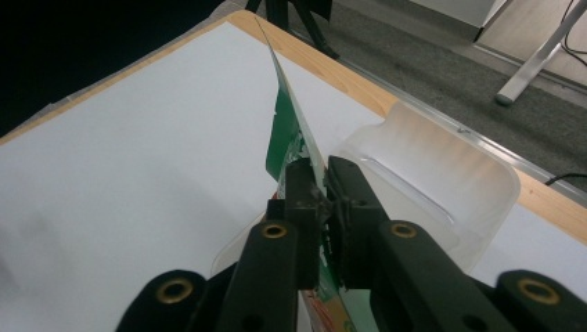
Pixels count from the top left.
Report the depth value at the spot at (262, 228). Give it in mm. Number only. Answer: 72
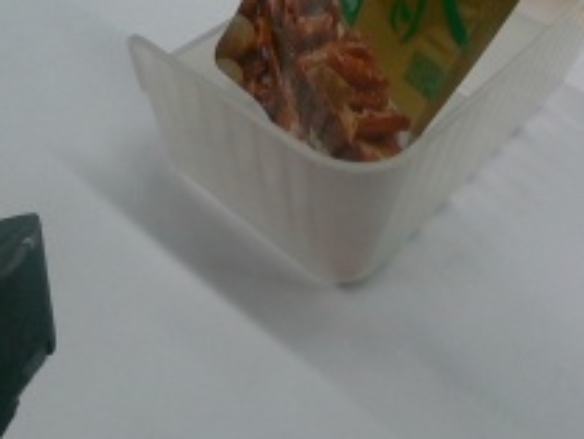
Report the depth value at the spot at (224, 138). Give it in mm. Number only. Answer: 241
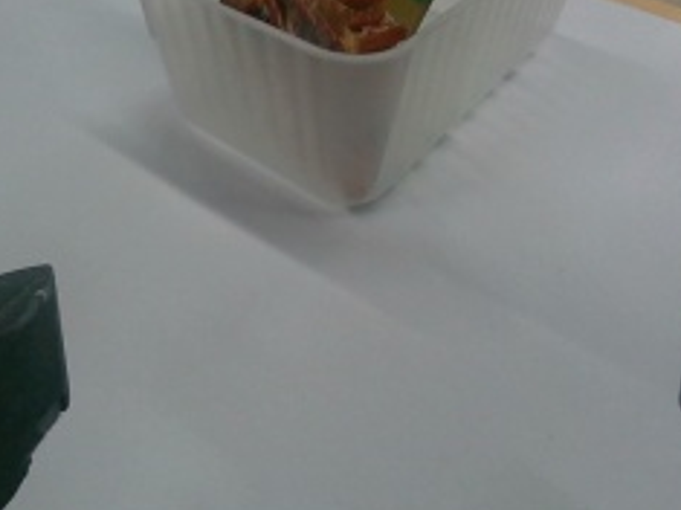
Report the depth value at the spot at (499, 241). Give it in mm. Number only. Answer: 294
